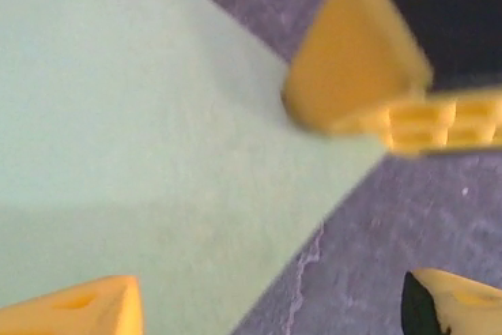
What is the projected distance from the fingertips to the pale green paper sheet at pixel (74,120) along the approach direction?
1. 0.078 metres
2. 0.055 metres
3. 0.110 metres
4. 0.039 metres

1

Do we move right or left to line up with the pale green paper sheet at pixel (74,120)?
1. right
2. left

2

